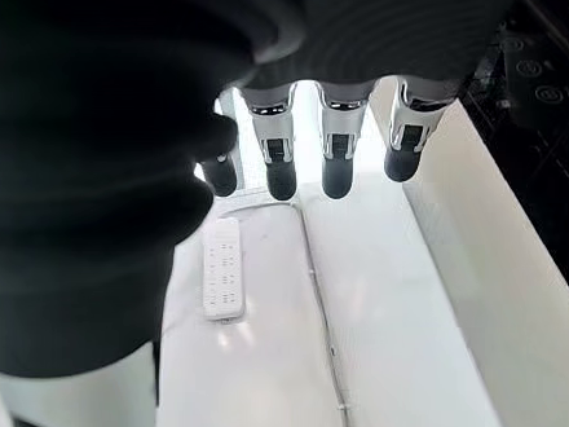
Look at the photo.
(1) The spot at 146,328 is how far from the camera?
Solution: 2.7 inches
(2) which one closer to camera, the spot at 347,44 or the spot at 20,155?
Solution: the spot at 20,155
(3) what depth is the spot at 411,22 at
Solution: 3.0 inches
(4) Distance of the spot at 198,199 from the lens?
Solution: 2.6 inches
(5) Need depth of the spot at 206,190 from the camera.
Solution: 2.7 inches
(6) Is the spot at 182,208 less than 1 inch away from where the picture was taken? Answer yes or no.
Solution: no
